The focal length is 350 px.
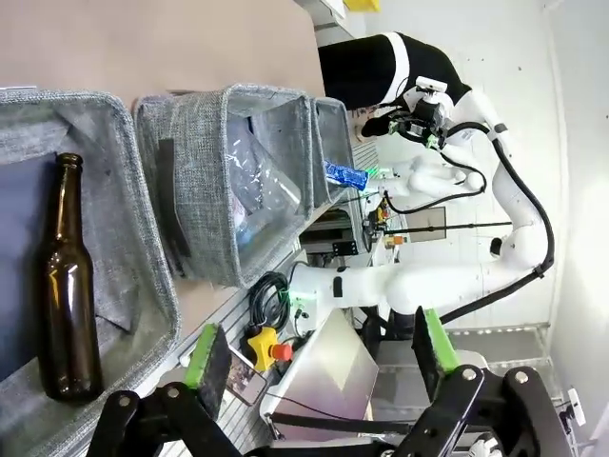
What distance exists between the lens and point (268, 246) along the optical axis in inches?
18.69

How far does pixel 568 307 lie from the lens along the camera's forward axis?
9.106 feet

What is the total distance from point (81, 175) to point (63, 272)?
0.085 m

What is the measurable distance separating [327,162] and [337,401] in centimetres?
70.9

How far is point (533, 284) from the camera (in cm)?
329.5

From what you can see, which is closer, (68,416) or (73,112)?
(68,416)

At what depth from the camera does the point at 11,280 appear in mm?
198

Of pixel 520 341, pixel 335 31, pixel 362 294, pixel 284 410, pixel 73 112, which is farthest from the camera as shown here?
pixel 520 341

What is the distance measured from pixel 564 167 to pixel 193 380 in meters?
3.754

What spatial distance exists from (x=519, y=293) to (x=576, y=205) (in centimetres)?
129.9

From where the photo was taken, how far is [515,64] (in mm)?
2530

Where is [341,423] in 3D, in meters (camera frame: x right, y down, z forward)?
(0.069, 0.355, 0.576)

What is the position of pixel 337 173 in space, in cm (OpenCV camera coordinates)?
(7.9, -14.3, 81.0)

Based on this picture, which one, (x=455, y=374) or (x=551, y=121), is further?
(x=551, y=121)

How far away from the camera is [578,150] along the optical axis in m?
2.343

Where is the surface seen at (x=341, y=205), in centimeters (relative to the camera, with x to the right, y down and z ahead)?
(22.4, -17.4, 207.7)

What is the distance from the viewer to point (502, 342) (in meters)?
3.513

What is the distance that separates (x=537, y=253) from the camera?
69.2cm

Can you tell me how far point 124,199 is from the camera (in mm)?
270

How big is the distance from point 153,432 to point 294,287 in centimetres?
87.2

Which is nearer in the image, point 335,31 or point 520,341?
point 335,31

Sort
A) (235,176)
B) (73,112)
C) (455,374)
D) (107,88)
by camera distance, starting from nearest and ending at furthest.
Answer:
(455,374) < (73,112) < (107,88) < (235,176)

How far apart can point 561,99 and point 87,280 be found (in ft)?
12.099
